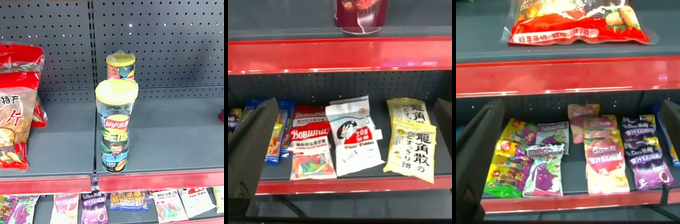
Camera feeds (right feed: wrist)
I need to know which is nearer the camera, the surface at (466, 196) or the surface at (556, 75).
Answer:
The surface at (466, 196).
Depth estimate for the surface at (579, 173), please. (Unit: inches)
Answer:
22.6 in.
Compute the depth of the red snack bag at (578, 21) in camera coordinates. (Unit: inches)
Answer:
9.7 in.
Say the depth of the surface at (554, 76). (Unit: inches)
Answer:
9.5 in.
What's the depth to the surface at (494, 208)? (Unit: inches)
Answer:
21.2 in.
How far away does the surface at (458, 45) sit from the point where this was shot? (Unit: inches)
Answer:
10.3 in.
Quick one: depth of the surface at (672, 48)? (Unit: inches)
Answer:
9.7 in.
